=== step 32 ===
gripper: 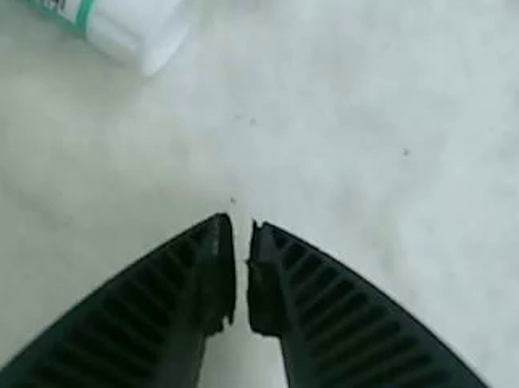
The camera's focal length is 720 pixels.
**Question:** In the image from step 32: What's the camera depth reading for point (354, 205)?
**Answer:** ~16.4 centimeters

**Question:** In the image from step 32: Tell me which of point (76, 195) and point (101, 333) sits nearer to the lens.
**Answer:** point (101, 333)

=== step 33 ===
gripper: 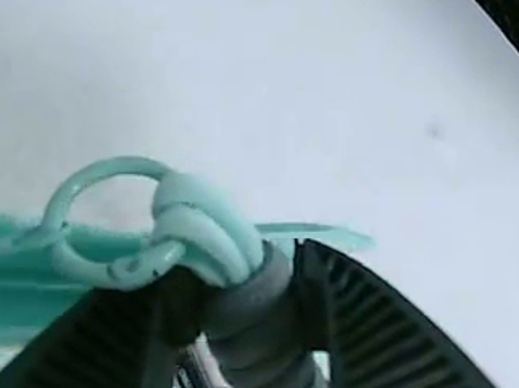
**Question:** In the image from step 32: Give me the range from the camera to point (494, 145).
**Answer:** ~16.4 centimeters

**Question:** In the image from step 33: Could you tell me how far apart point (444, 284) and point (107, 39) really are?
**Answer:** ~22.6 centimeters

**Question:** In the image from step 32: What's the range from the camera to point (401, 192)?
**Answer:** ~16.4 centimeters

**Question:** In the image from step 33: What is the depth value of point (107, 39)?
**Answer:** ~38.1 centimeters

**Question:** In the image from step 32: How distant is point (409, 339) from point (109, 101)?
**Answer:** ~9.3 centimeters

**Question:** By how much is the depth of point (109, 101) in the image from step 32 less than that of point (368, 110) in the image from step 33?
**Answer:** 26.2 centimeters

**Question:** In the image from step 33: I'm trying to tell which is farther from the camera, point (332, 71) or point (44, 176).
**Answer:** point (332, 71)

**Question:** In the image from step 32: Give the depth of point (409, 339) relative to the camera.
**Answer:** ~10.3 centimeters

